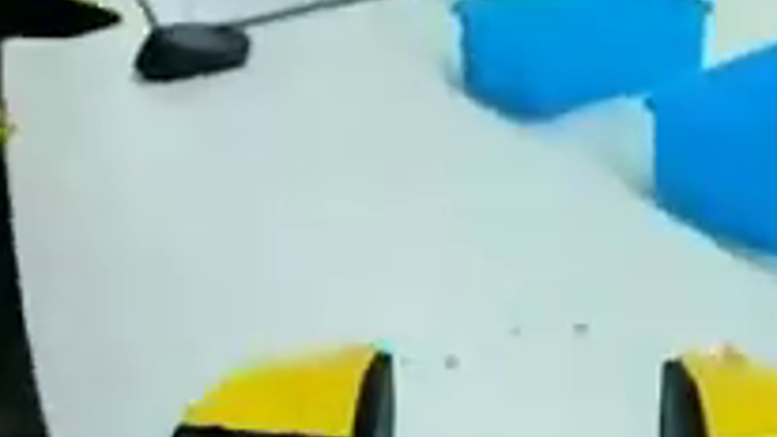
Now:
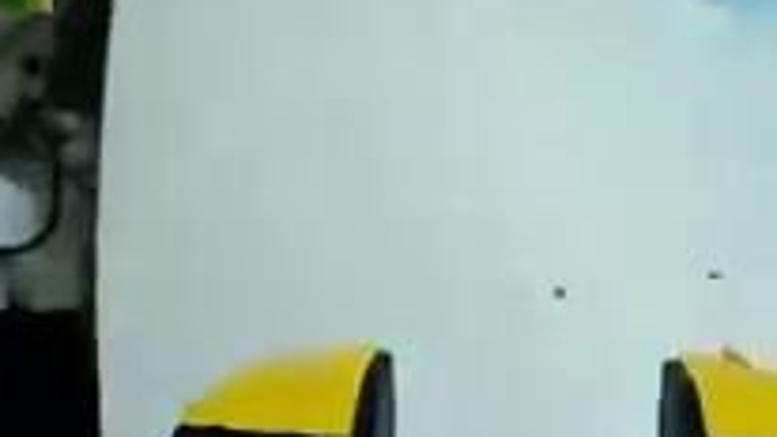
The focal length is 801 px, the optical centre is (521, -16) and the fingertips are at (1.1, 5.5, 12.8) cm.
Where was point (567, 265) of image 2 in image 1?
[450, 341]
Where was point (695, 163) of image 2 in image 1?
[539, 254]
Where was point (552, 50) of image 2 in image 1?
[399, 195]
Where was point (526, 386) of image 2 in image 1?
out of view
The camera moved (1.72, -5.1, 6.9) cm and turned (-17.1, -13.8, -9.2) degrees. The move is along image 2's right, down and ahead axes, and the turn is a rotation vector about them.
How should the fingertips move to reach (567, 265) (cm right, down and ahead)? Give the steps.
Same point in image 1: (450, 341)
Lens distortion: too large to triangulate
Depth by eye ≈ 28.5 cm
Right of the camera ≈ 1.7 cm
Down from the camera ≈ 10.5 cm
Offset = (right, down, depth) - fingertips = (1.7, 10.5, 28.5) - (1.1, 5.5, 12.8) = (0.6, 5.0, 15.7) cm
Between the fingers? no
